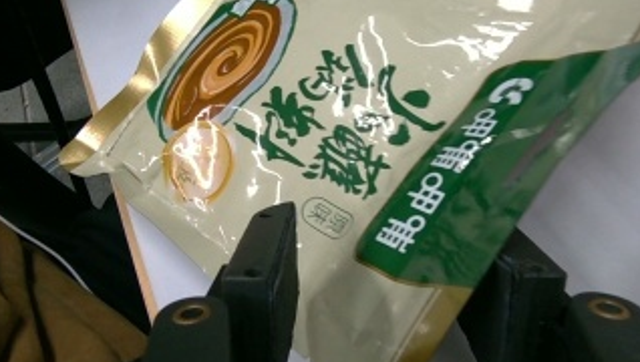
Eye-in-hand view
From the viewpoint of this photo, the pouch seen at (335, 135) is 0.139 metres away.
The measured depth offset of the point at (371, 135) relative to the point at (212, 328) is 0.077 metres.
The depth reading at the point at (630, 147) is 0.111 metres.
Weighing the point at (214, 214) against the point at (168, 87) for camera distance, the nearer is the point at (214, 214).
